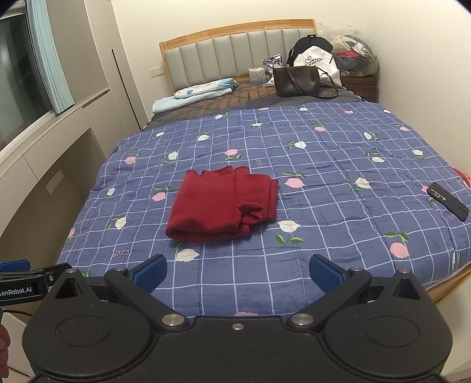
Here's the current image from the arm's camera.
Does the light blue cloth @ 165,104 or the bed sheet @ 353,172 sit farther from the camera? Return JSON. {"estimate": "light blue cloth"}
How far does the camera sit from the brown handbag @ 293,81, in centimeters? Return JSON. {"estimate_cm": 123}
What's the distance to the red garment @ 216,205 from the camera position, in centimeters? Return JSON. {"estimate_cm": 53}
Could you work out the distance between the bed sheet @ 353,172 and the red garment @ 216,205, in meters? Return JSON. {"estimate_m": 0.44}
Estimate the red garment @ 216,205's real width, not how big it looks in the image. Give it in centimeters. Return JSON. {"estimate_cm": 26}
